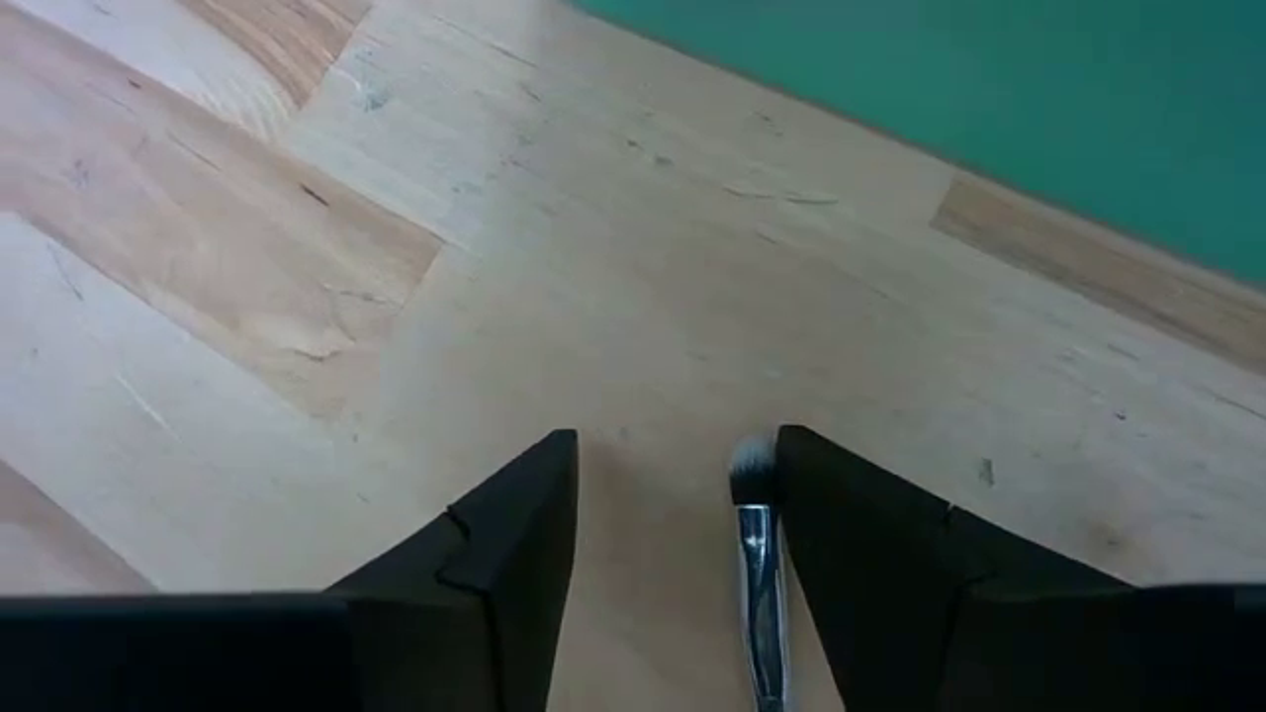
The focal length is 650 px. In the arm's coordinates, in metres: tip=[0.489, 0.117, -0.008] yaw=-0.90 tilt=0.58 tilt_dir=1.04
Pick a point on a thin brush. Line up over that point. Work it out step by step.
Thin brush: pixel (754, 473)
Spot straight below the gripper: (694, 459)
Error right in the image ≈ 0.010 m
Error up in the image ≈ -0.002 m
Image right, in the arm's axes = (cos(yaw), sin(yaw)) = (cos(-0.90), sin(-0.90)) = (0.622, -0.783)
Image up, in the arm's axes = (-sin(yaw), cos(yaw)) = (0.783, 0.622)
Move = error right · image right + error up · image up = 0.010 · (0.622, -0.783) + (-0.002) · (0.783, 0.622) = (0.005, -0.009) m
Target = tip + move = (0.489, 0.117) + (0.005, -0.009) = (0.494, 0.108) m
Distance to move = √(0.005² + (-0.009)²) = 0.010 m
Lined up to begin with (within 0.02 m)? 0.010 < 0.02, so yes
